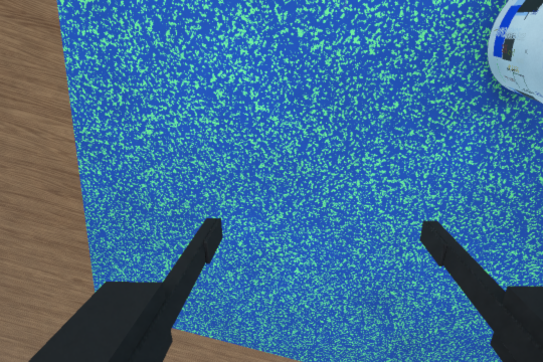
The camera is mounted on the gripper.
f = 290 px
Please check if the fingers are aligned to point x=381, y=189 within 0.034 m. no
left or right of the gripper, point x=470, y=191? right
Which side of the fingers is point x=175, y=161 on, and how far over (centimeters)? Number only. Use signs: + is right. -12.4
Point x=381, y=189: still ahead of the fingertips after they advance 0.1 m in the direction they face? yes
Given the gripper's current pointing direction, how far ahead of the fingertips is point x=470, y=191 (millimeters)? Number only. 120
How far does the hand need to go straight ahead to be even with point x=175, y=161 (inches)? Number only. 5.6
